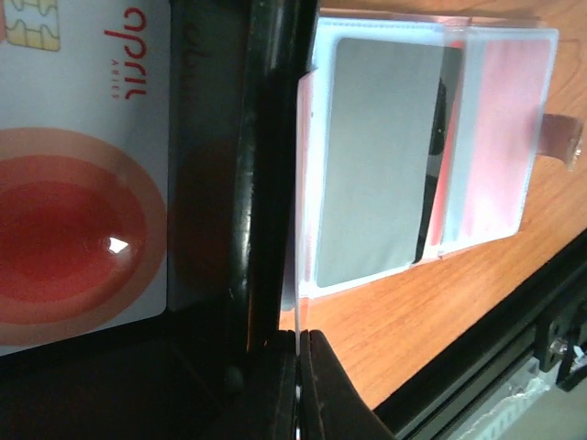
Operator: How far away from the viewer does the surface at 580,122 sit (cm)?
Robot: About 16.3 centimeters from the camera.
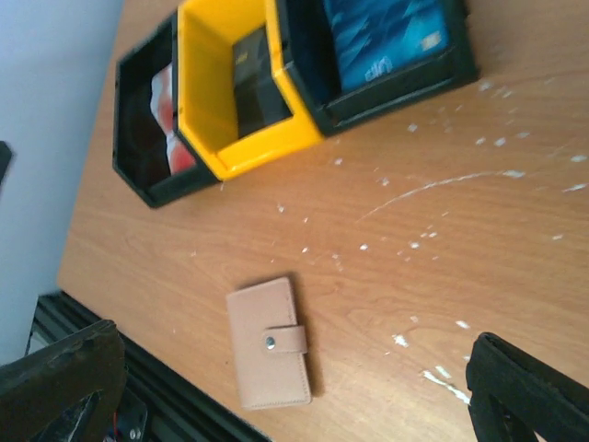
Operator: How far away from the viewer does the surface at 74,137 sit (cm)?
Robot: About 67.2 centimeters from the camera.
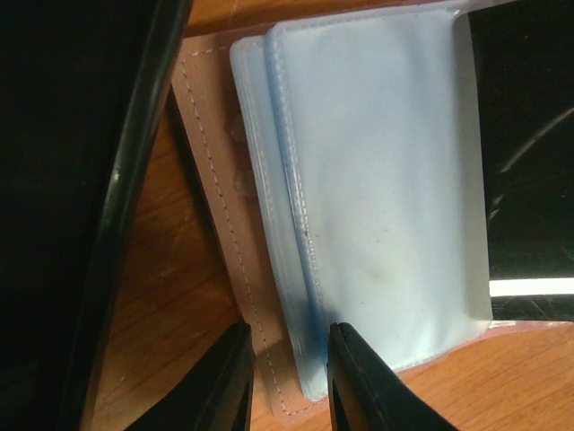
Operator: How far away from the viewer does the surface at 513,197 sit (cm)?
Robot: About 9.1 centimeters from the camera.
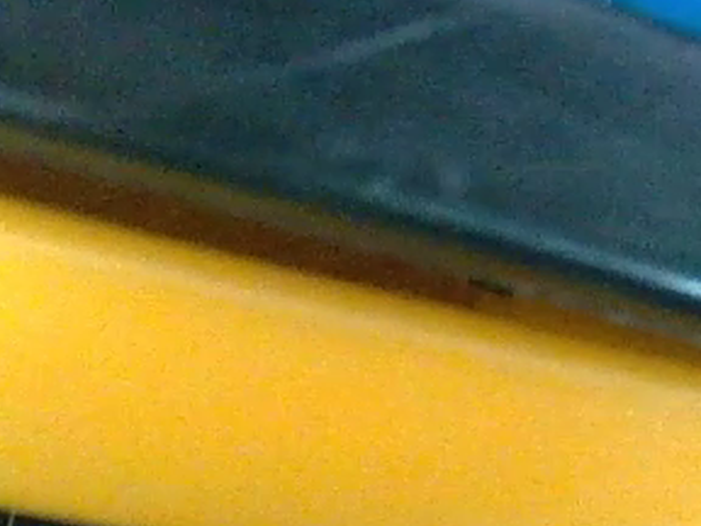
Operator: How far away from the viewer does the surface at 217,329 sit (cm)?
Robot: About 3.5 centimeters from the camera.
